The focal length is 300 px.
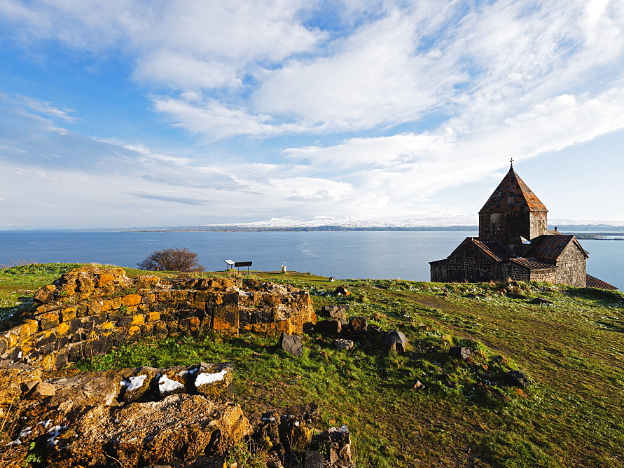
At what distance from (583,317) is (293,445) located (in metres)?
17.2

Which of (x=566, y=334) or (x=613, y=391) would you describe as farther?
(x=566, y=334)

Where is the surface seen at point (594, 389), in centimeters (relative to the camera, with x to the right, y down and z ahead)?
(722, 398, 741)

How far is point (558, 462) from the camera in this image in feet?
16.4

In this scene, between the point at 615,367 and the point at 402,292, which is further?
the point at 402,292

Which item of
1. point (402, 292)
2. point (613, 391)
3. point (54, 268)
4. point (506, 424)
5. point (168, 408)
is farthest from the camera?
point (54, 268)

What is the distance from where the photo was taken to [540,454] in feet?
16.8

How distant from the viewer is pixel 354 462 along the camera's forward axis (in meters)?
4.77

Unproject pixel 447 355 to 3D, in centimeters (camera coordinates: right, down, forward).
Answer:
(392, 352, 843)

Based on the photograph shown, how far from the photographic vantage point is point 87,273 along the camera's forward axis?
945 cm

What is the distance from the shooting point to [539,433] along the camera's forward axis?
18.7 ft

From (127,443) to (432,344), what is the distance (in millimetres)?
8217

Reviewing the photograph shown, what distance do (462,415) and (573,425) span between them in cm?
219

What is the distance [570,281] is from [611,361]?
22389 mm

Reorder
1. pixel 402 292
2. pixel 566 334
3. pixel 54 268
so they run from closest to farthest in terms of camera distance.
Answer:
pixel 566 334
pixel 402 292
pixel 54 268

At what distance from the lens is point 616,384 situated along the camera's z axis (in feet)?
25.3

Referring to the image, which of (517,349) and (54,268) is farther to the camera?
(54,268)

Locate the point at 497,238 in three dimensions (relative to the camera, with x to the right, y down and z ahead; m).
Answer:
(18.80, 0.54, 29.56)

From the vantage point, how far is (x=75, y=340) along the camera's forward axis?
7867 mm

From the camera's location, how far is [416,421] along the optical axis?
19.5 ft

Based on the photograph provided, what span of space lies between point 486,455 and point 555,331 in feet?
32.5

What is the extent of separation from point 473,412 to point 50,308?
1087 cm

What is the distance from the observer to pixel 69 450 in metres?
3.63
